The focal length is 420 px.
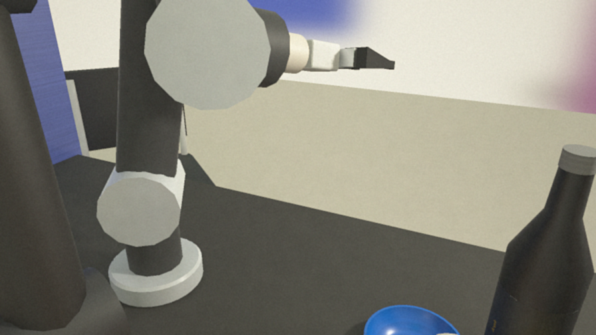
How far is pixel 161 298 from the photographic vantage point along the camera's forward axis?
0.601 meters

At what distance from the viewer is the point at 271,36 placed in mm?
410

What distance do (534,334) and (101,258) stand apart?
0.639 meters

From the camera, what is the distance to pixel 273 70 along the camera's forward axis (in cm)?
42.5

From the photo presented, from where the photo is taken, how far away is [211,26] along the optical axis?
349 millimetres

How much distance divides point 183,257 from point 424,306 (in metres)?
0.371

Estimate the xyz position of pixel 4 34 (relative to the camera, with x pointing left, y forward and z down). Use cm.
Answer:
(19.2, 27.5, -8.7)

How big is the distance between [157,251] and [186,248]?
0.260 feet

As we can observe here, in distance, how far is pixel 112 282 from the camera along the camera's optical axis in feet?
2.003

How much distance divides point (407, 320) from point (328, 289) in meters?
0.128

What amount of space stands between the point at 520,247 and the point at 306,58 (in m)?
0.294

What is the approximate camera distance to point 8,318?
0.322m

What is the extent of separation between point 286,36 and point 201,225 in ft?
1.598

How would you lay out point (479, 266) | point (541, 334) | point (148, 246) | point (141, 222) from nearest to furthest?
point (541, 334)
point (141, 222)
point (148, 246)
point (479, 266)

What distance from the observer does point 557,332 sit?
405 millimetres

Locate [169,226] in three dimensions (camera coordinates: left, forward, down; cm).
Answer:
(17.4, 56.8, 8.0)

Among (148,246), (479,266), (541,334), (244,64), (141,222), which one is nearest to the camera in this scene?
(244,64)

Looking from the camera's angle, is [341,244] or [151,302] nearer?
[151,302]

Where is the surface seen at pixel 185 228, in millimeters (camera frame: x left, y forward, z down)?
(214, 797, 116)

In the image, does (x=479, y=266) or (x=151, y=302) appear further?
(x=479, y=266)

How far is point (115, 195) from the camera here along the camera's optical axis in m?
0.536

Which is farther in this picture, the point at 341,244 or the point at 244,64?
the point at 341,244

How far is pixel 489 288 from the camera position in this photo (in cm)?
65.1
